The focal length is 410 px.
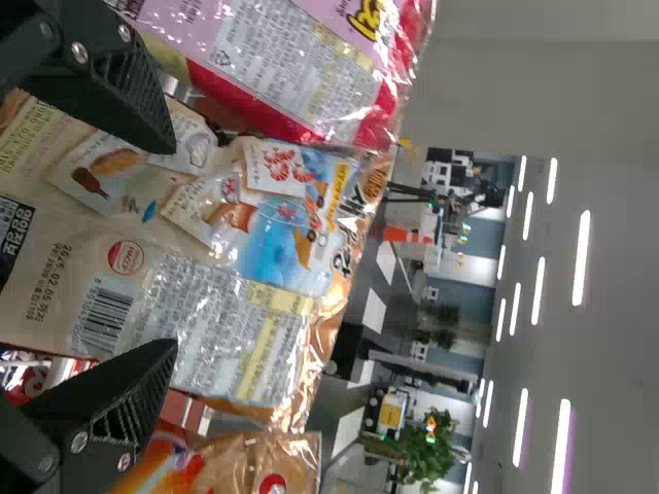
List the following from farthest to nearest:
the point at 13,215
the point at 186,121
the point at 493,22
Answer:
the point at 493,22 → the point at 186,121 → the point at 13,215

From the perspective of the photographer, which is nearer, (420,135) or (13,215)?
(13,215)

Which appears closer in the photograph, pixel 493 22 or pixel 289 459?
pixel 289 459

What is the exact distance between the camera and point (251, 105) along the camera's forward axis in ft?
0.764

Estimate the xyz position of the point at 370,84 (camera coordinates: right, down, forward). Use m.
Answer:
(0.024, -0.104, 0.264)

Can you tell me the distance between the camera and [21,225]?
17.2 centimetres

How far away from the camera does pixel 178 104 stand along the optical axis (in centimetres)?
20.9

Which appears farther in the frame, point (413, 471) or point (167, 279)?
point (413, 471)

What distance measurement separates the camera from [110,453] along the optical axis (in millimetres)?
115

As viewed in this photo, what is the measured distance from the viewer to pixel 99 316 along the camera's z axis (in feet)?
0.575

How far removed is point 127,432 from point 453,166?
7605mm

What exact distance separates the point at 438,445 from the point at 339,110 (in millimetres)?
7620

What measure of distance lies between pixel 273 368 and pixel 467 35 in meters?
1.597

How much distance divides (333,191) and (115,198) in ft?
0.339

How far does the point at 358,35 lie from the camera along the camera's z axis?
253 mm

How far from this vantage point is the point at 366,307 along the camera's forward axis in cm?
585.0

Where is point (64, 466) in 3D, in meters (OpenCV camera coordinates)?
(-0.064, 0.053, 0.096)

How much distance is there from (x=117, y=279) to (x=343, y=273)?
0.111 m

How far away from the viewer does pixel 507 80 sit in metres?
1.601

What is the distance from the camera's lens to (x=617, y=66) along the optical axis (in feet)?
4.614

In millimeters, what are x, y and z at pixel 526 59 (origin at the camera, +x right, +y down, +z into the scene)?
(709, -686, 1482)

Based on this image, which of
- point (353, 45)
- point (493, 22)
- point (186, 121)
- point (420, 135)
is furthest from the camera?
point (420, 135)

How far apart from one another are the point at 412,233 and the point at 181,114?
5.924 m
